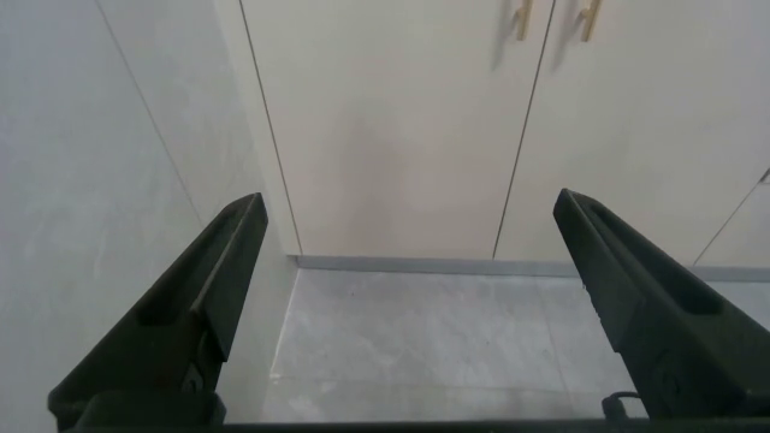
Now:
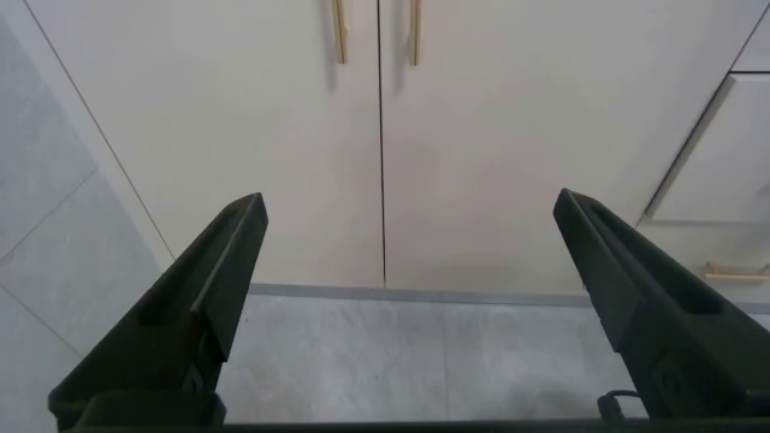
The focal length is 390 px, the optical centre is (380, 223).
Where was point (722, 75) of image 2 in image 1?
out of view
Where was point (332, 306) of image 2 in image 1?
[431, 280]
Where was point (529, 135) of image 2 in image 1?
[663, 109]
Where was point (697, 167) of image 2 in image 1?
out of view
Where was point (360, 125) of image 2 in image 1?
[512, 99]
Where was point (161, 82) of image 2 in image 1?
[339, 56]
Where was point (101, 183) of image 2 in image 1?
[253, 155]
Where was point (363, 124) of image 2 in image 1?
[516, 98]
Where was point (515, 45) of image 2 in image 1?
[671, 24]
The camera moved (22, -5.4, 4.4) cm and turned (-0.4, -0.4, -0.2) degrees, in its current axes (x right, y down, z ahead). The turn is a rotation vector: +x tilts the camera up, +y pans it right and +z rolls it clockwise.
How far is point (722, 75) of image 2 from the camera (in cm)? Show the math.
In image 1: out of view, so can't triangulate
Depth by eye ≈ 43.8 cm
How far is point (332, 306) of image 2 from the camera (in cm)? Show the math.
In image 1: (431, 280)
Lens distortion: small
With the camera's turn undone = (431, 280) rotated by (0.4, 0.4, 0.2) degrees = (434, 277)
Parallax in x = 434 - 332 = 102 px
Pixels from centre = 434 - 380 = 54 px
Depth = (focal length × move right - pixels from centre × move ahead) / parallax = (390 × 22 - 54 × 4.4) / 102 = (8580 - 237.6) / 102 = 8342.4 / 102 = 81.8 cm
